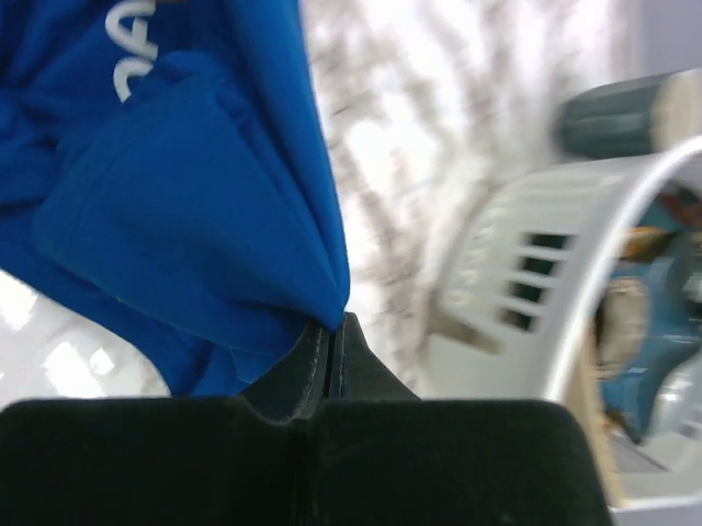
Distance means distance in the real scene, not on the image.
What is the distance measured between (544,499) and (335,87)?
1.125ft

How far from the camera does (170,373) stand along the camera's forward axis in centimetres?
27.9

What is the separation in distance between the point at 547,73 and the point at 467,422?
1.667ft

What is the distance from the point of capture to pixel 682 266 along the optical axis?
1.360 feet

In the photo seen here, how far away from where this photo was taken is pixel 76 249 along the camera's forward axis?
0.14m

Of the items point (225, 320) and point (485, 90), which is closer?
point (225, 320)

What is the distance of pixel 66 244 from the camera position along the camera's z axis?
0.471 feet

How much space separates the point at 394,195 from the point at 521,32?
0.22 metres

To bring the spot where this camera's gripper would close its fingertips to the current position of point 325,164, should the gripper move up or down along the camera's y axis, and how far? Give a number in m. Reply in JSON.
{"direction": "up", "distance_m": 0.054}

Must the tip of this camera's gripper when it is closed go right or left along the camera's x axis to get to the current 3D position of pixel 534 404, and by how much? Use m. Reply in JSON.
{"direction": "right", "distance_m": 0.020}

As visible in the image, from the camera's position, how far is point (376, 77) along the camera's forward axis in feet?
1.15

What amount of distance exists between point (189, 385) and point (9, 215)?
0.454 feet

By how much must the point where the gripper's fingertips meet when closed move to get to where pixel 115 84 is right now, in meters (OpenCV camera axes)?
(-0.120, -0.115, 0.076)

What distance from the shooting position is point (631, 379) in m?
0.44

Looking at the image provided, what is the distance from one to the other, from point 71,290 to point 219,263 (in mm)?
158

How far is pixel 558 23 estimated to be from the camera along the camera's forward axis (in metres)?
0.44

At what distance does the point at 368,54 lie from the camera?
34.2 cm

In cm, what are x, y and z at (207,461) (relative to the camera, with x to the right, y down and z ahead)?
(-1.1, 1.5, 3.2)

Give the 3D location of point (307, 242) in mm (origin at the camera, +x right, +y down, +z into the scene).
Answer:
(-15, -7, 138)

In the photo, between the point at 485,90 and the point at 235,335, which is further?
the point at 485,90

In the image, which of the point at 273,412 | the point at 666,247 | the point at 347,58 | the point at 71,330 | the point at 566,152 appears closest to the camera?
the point at 273,412

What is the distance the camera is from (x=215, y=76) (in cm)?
15.1

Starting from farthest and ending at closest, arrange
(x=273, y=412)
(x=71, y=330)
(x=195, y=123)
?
1. (x=71, y=330)
2. (x=195, y=123)
3. (x=273, y=412)

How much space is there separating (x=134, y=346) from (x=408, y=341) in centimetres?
24.2

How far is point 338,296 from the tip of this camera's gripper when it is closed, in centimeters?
1.8

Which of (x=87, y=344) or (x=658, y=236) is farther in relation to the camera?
(x=658, y=236)

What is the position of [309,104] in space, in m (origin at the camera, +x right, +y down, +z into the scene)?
(-0.015, -0.055, 0.147)
